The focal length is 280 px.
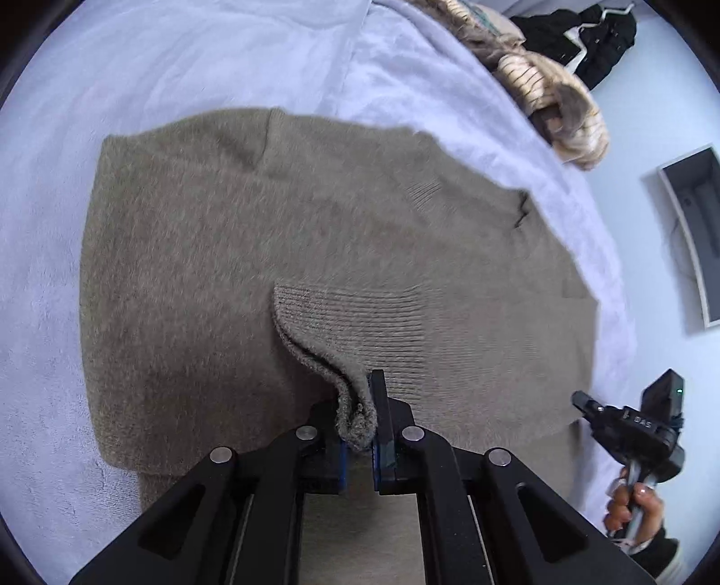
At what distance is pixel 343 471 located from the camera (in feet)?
0.23

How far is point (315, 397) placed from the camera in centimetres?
11.8

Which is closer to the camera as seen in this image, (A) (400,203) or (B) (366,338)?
(B) (366,338)

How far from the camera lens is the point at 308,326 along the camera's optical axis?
0.404 feet

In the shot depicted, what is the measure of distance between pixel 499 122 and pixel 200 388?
411 mm

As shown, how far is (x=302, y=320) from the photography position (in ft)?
0.40

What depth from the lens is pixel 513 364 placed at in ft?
0.63

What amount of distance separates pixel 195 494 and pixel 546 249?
1.048ft

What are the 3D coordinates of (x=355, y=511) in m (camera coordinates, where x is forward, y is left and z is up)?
(0.112, 0.003, -0.102)

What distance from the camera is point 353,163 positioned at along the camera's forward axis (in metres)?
0.15

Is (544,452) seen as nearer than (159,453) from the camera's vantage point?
No

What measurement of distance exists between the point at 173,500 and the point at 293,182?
0.14 metres

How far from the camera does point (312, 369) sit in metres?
0.12

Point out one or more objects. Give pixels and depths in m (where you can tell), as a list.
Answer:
- pale lilac fleece blanket [189,62]
- grey-brown knitted sweater [288,251]: 0.126 m
- black garment [593,32]

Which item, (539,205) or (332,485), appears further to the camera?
(539,205)

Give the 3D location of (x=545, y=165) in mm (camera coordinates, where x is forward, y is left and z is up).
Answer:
(316, -277, 215)

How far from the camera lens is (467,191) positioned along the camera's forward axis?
0.652ft

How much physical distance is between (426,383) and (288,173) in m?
0.14
